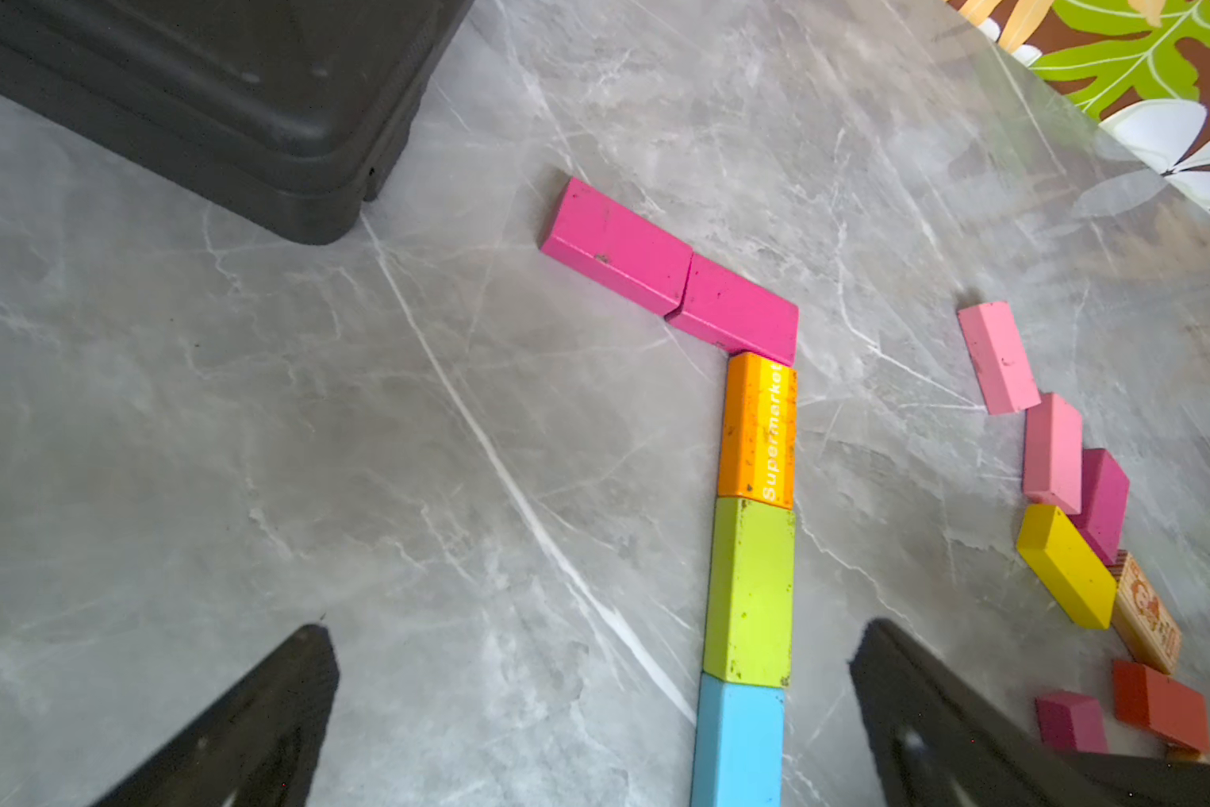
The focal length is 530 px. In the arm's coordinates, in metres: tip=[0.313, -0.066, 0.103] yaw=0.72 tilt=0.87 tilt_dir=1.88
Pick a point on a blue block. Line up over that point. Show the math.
Blue block: at (740, 714)
Where the gripper would land: (472, 601)
Gap right in the image ~ 0.095 m
Gap up in the image ~ -0.039 m
Image right, in the arm's axes = (cos(yaw), sin(yaw)) = (cos(0.72), sin(0.72)) = (0.752, 0.659)
Image up, in the arm's axes = (-sin(yaw), cos(yaw)) = (-0.659, 0.752)
Move = gap right * image right + gap up * image up = 0.095 * (0.752, 0.659) + (-0.039) * (-0.659, 0.752) = (0.097, 0.033) m
New position = tip + move = (0.313, -0.066) + (0.097, 0.033) = (0.410, -0.033) m
Distance to move = sqrt(0.097**2 + 0.033**2) = 0.102 m
Lined up before the move (within 0.02 m)? 0.102 >= 0.02, so no
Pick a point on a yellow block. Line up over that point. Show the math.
Yellow block: at (1068, 566)
Where the gripper would land: (472, 601)
Gap right in the image ~ 0.317 m
Gap up in the image ~ 0.002 m
Image right, in the arm's axes = (cos(yaw), sin(yaw)) = (cos(0.72), sin(0.72)) = (0.752, 0.659)
Image up, in the arm's axes = (-sin(yaw), cos(yaw)) = (-0.659, 0.752)
Move = gap right * image right + gap up * image up = 0.317 * (0.752, 0.659) + 0.002 * (-0.659, 0.752) = (0.237, 0.210) m
New position = tip + move = (0.313, -0.066) + (0.237, 0.210) = (0.550, 0.144) m
Distance to move = sqrt(0.237**2 + 0.210**2) = 0.317 m
Lined up before the move (within 0.02 m)? 0.317 >= 0.02, so no
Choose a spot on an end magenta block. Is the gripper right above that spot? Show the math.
End magenta block: at (629, 255)
Where the gripper would land: (472, 601)
Gap right in the image ~ 0.051 m
Gap up in the image ~ 0.119 m
Image right, in the arm's axes = (cos(yaw), sin(yaw)) = (cos(0.72), sin(0.72)) = (0.752, 0.659)
Image up, in the arm's axes = (-sin(yaw), cos(yaw)) = (-0.659, 0.752)
Move = gap right * image right + gap up * image up = 0.051 * (0.752, 0.659) + 0.119 * (-0.659, 0.752) = (-0.040, 0.123) m
New position = tip + move = (0.313, -0.066) + (-0.040, 0.123) = (0.273, 0.057) m
Distance to move = sqrt((-0.040)**2 + 0.123**2) = 0.129 m
Lined up (within 0.02 m)? 0.129 >= 0.02, so no
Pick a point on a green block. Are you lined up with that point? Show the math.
Green block: at (746, 655)
Where the gripper would land: (472, 601)
Gap right in the image ~ 0.098 m
Gap up in the image ~ -0.021 m
Image right, in the arm's axes = (cos(yaw), sin(yaw)) = (cos(0.72), sin(0.72)) = (0.752, 0.659)
Image up, in the arm's axes = (-sin(yaw), cos(yaw)) = (-0.659, 0.752)
Move = gap right * image right + gap up * image up = 0.098 * (0.752, 0.659) + (-0.021) * (-0.659, 0.752) = (0.088, 0.049) m
New position = tip + move = (0.313, -0.066) + (0.088, 0.049) = (0.401, -0.017) m
Distance to move = sqrt(0.088**2 + 0.049**2) = 0.101 m
Lined up (within 0.02 m)? 0.101 >= 0.02, so no
